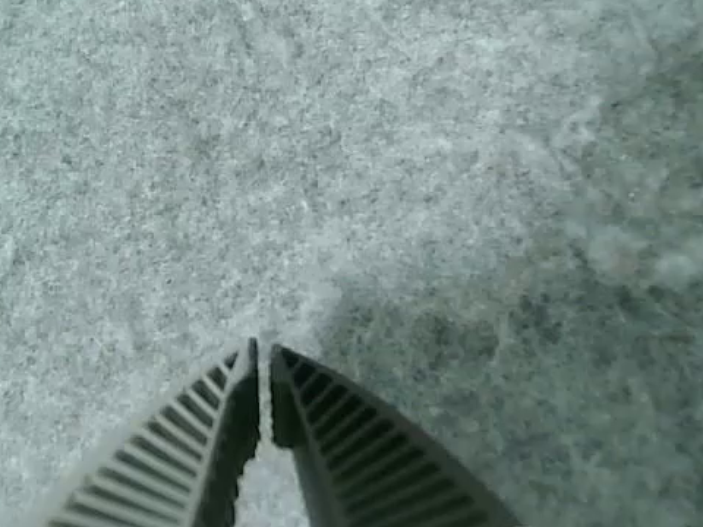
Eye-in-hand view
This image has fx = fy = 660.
I'm trying to figure out if the surface at (120, 447) or the surface at (384, 264) is closer to the camera. Which? The surface at (120, 447)
Is the distance from the camera to the surface at (2, 47) smaller than the distance from the camera to the surface at (631, 356)? Write 1 for yes and 0 for no. 0
what is distance between the surface at (120, 447) and the surface at (631, 356) ~10.6cm
How far away from the viewer does the surface at (403, 160) sit? ~16.6cm
how far apart the surface at (384, 264) and the surface at (2, 47) ~14.1cm
Distance of the surface at (167, 92) from camera < 30cm? Write 1 for yes and 0 for no. 1
Camera distance of the surface at (481, 113)? ~16.3cm
